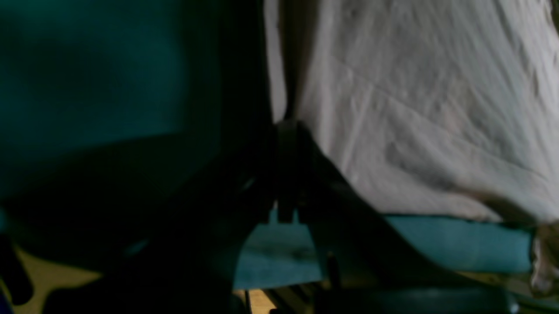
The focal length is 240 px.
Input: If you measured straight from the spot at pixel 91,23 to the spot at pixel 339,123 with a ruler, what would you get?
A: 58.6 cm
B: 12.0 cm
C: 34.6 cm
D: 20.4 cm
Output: B
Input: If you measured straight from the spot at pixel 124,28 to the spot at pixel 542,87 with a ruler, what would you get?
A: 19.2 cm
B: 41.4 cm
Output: B
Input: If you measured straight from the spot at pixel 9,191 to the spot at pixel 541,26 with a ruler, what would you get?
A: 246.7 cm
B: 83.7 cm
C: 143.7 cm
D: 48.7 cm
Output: D
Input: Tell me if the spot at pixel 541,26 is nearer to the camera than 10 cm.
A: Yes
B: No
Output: B
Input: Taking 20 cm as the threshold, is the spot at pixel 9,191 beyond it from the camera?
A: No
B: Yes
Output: A
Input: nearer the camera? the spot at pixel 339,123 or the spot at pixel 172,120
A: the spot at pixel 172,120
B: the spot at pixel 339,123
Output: A
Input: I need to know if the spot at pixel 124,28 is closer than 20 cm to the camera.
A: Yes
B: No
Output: A
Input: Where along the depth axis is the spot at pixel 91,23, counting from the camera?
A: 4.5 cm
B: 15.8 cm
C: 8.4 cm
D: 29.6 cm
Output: C
